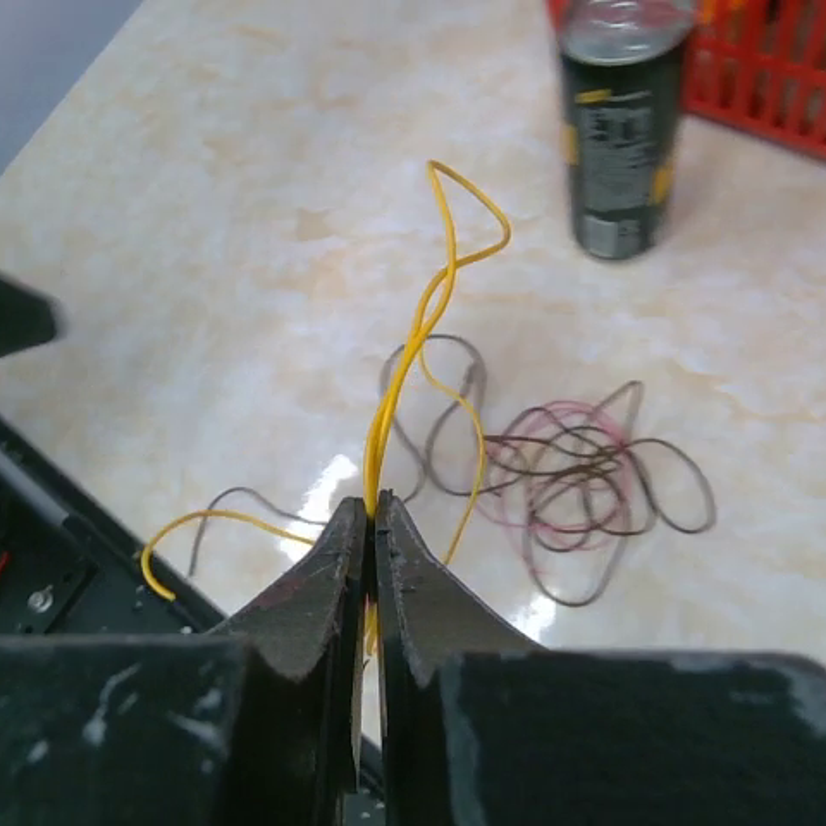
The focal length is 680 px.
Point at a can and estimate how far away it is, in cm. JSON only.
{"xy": [622, 47], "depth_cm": 27.4}
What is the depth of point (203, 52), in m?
0.58
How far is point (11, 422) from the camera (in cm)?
50.2
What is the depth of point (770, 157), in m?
0.40
